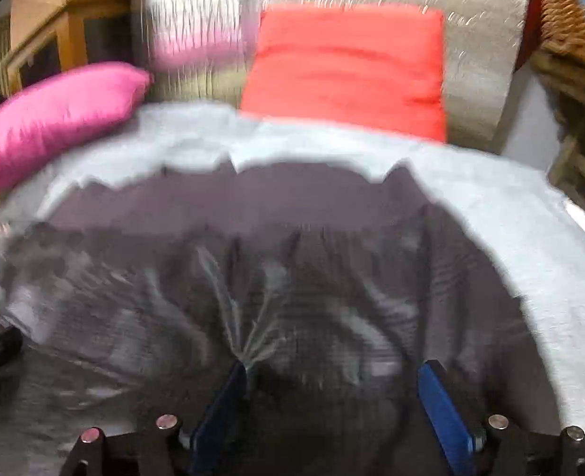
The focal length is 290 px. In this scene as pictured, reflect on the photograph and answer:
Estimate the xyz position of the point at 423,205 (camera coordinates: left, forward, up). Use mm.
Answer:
(-94, 196, 26)

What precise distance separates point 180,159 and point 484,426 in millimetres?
411

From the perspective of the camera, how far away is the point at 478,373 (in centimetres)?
10.5

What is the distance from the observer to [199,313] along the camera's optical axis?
0.143m

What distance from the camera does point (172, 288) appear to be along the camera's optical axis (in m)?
0.157

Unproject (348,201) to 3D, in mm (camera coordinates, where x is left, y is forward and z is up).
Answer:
(-46, 237, 31)

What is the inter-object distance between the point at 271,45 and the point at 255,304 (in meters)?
0.609

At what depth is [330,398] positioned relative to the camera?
0.107 m

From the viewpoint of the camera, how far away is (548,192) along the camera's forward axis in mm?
332

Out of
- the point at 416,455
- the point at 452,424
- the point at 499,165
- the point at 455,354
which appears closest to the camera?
the point at 452,424

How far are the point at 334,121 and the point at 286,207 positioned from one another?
0.301 meters

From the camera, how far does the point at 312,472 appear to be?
3.18 inches

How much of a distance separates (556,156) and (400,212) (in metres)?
0.799

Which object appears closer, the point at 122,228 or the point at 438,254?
the point at 438,254

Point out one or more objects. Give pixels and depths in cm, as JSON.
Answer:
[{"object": "red cushion", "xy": [350, 60], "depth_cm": 47.9}, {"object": "pale sheet", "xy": [562, 258], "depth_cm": 21.6}]

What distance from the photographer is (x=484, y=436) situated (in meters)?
0.049

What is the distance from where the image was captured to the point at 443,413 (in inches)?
2.70
